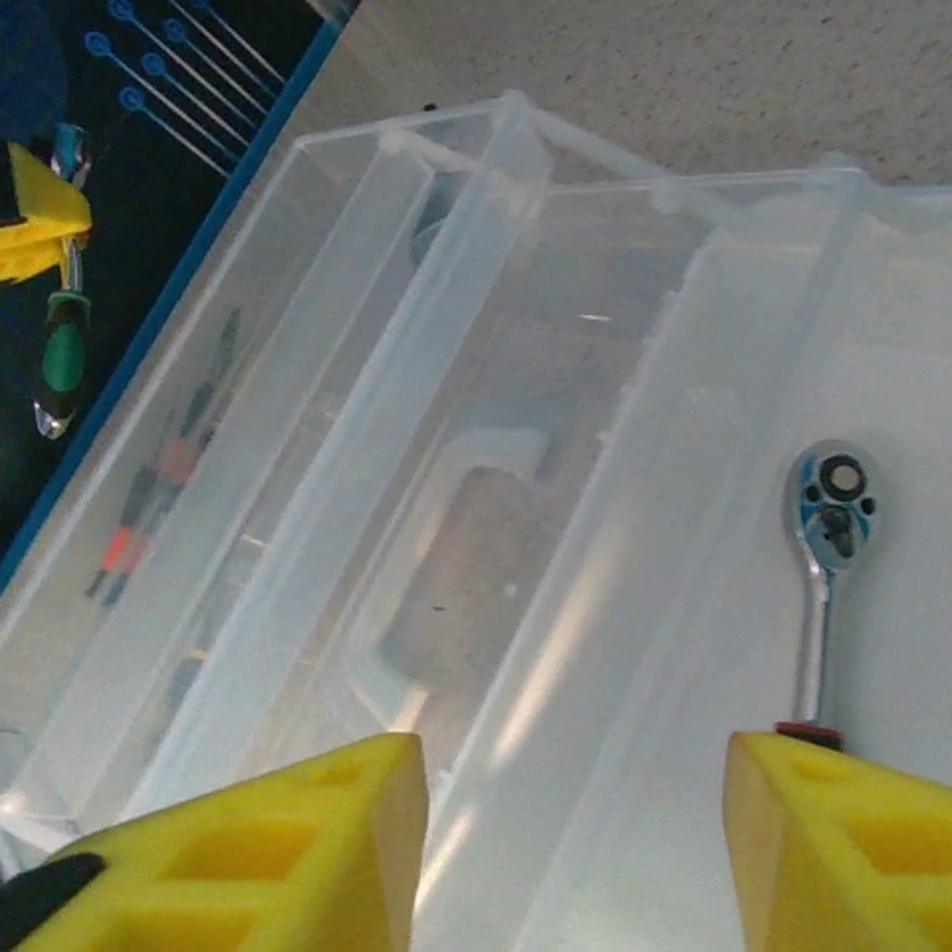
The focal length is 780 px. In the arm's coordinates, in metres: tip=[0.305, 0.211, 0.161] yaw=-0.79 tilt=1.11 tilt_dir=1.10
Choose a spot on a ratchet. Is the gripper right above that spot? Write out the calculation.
Ratchet: pixel (828, 566)
Spot straight below the gripper: (877, 870)
Error right in the picture ≈ 0.006 m (as if seen from straight overhead; perspective puts the point's pixel left of the landing spot)
Error up in the picture ≈ 0.079 m
Picture right, in the arm's axes = (cos(yaw), sin(yaw)) = (cos(-0.79), sin(-0.79)) = (0.704, -0.710)
Picture up, in the arm's axes = (-sin(yaw), cos(yaw)) = (0.710, 0.704)
Move = error right · picture right + error up · picture up = 0.006 · (0.704, -0.710) + 0.079 · (0.710, 0.704) = (0.060, 0.051) m
Target = tip + move = (0.305, 0.211) + (0.060, 0.051) = (0.365, 0.262) m
Length of the move = √(0.060² + 0.051²) = 0.079 m
Lined up (within 0.02 m)? 0.079 ≥ 0.02, so no
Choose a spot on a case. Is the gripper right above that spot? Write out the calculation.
Case: pixel (580, 397)
Spot straight below the gripper: (877, 870)
Error right in the picture ≈ -0.083 m
Error up in the picture ≈ 0.185 m
Picture right, in the arm's axes = (cos(yaw), sin(yaw)) = (cos(-0.79), sin(-0.79)) = (0.704, -0.710)
Picture up, in the arm's axes = (-sin(yaw), cos(yaw)) = (0.710, 0.704)
Move = error right · picture right + error up · picture up = -0.083 · (0.704, -0.710) + 0.185 · (0.710, 0.704) = (0.073, 0.189) m
Target = tip + move = (0.305, 0.211) + (0.073, 0.189) = (0.378, 0.400) m
Length of the move = √(0.073² + 0.189²) = 0.203 m
Lined up (within 0.02 m)? 0.203 ≥ 0.02, so no
